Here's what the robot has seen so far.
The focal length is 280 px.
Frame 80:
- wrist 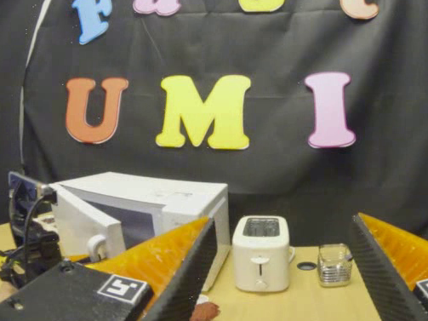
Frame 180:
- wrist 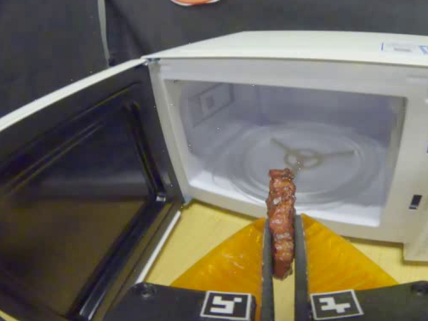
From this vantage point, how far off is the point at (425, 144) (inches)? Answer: ~7.2 inches.
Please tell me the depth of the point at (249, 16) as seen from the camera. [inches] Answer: ~22.9 inches.
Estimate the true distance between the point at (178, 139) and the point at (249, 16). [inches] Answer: ~17.5 inches.
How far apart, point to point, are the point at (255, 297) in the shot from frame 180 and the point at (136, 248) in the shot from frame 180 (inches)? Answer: ~10.4 inches.
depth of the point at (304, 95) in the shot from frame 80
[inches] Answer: ~35.0 inches.
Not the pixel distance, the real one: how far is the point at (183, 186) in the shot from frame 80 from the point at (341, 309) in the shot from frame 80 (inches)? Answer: ~21.6 inches.
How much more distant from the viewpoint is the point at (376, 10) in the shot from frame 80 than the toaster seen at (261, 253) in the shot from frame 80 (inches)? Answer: ~8.7 inches.
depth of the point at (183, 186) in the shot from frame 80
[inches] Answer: ~30.7 inches.
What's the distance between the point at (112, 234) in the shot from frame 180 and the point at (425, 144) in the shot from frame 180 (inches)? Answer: ~13.1 inches.
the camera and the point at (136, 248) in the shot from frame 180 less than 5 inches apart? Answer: No.
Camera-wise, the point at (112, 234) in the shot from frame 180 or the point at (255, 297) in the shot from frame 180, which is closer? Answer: The point at (255, 297) in the shot from frame 180.
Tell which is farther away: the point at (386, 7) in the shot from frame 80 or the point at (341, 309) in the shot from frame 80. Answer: The point at (386, 7) in the shot from frame 80.
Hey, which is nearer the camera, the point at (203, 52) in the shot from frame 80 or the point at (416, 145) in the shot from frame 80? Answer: The point at (416, 145) in the shot from frame 80.
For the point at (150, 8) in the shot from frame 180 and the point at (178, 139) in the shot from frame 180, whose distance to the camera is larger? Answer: The point at (150, 8) in the shot from frame 180.
